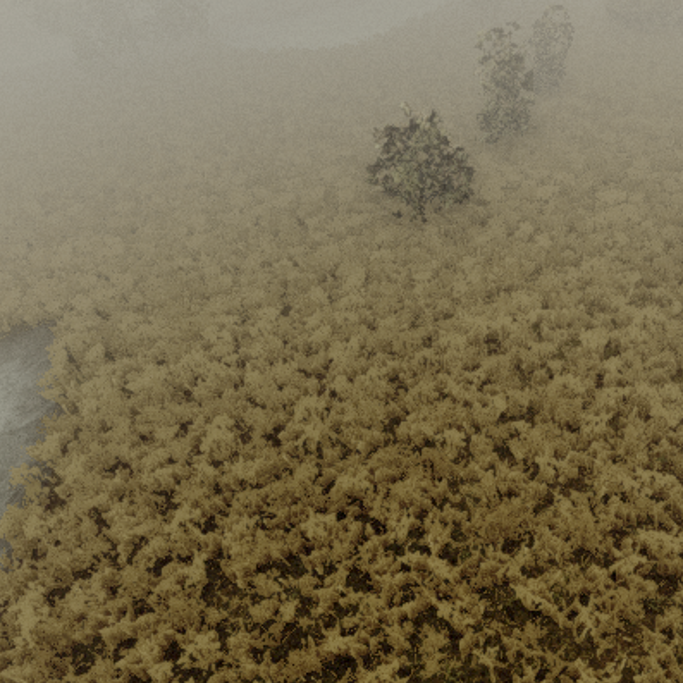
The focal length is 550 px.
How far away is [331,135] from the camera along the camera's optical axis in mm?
25281

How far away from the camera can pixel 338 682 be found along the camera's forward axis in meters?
6.68

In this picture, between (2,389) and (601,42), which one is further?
(601,42)

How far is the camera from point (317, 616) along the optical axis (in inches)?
305

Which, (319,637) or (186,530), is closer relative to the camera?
(319,637)

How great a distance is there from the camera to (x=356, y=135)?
81.6ft

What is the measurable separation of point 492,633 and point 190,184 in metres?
20.9

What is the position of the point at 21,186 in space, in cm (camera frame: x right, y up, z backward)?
(-1389, 676, -2736)

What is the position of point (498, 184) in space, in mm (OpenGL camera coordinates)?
(5171, 5066, -17682)

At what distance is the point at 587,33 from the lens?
3440cm

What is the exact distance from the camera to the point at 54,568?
9.04m

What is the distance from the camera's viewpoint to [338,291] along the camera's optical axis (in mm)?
14647

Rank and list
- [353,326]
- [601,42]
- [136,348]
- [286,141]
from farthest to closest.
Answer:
1. [601,42]
2. [286,141]
3. [136,348]
4. [353,326]

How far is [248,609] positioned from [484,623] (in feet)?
10.7

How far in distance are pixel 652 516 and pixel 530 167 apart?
45.2 feet

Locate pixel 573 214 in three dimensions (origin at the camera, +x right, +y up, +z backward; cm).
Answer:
(660, 358, -1497)

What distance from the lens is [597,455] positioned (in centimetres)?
834

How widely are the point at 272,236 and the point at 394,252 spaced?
4.22 m

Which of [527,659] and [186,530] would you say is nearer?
[527,659]

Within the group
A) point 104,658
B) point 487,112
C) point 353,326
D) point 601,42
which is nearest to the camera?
point 104,658

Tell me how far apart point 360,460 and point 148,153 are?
22700 mm
